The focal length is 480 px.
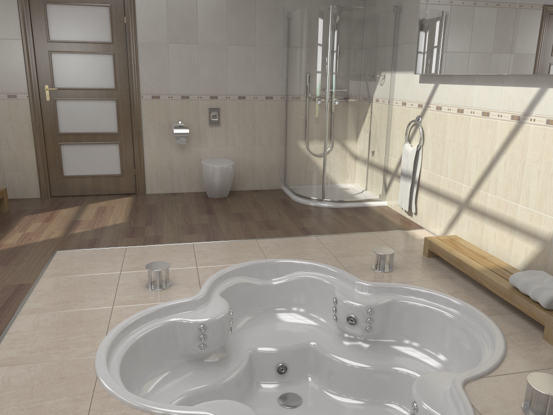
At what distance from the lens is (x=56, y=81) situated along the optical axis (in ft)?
15.7

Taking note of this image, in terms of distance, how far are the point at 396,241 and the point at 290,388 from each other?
1477mm

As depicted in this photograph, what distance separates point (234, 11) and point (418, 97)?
2130 millimetres

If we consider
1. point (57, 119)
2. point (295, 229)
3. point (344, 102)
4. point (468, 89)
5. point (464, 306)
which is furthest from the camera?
point (57, 119)

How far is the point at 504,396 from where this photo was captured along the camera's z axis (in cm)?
199

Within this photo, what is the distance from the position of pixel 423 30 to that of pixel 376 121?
1001 millimetres

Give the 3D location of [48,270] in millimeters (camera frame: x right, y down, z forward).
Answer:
(-1514, 421, 3178)

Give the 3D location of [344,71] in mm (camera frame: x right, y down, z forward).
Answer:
(642, -1282, 4504)

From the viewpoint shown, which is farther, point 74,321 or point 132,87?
point 132,87

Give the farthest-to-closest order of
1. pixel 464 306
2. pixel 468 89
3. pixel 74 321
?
pixel 468 89 > pixel 464 306 > pixel 74 321

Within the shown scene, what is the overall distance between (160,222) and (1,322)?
1833mm

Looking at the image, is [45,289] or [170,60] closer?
[45,289]

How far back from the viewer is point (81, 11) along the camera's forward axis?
15.4ft

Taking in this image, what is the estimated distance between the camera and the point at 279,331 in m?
3.24

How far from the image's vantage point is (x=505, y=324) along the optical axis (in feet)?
8.45

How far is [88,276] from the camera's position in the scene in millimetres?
3095

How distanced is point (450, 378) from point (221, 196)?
3.35 m

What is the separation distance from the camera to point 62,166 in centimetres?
503

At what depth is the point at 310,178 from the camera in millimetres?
4881

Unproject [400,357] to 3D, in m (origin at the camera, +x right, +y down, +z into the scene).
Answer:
(0.77, 0.92, 2.95)

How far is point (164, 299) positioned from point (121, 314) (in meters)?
0.28

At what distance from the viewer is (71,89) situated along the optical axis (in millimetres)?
4835

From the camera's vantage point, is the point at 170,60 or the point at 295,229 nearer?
the point at 295,229
